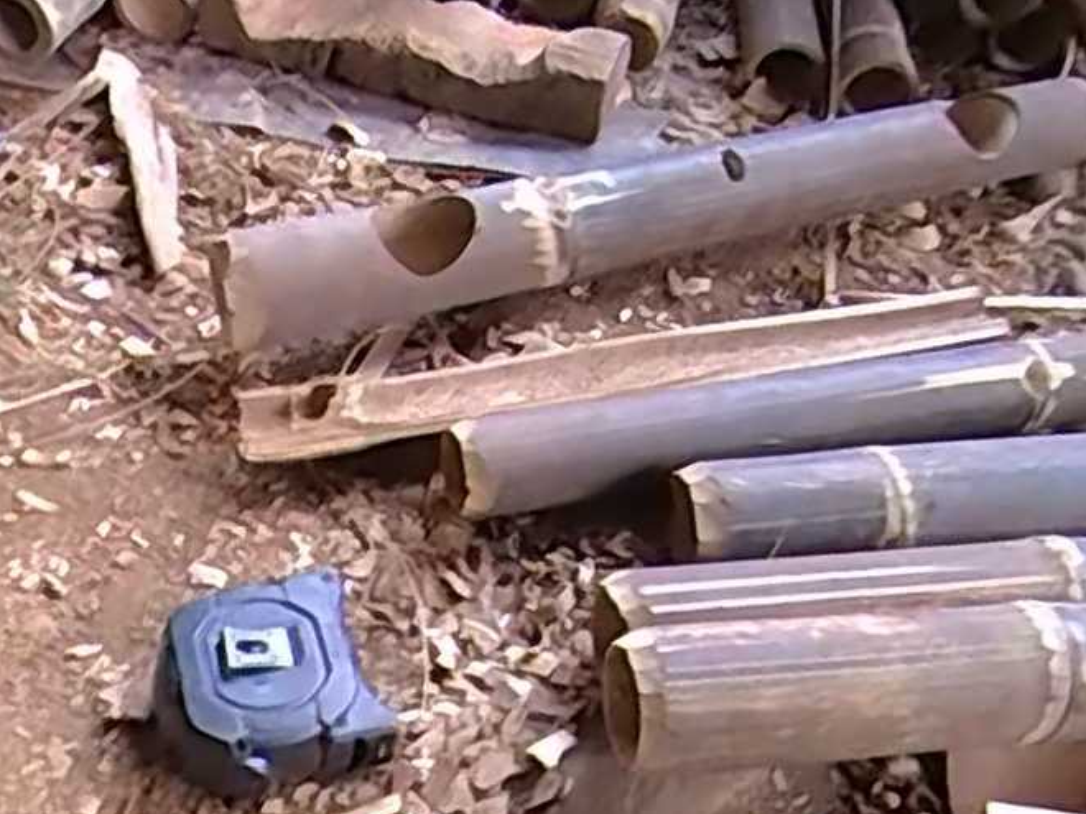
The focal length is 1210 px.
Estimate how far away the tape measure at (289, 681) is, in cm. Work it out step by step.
Opposite edges: (153, 715), (358, 664)
True size ~ 8.5 cm
Size in pixels = sqrt((358 - 153)**2 + (715 - 664)**2) = 211 px
Depth = focal length * true size / size in pixels = 1210 * 8.5 / 211 = 48.7 cm
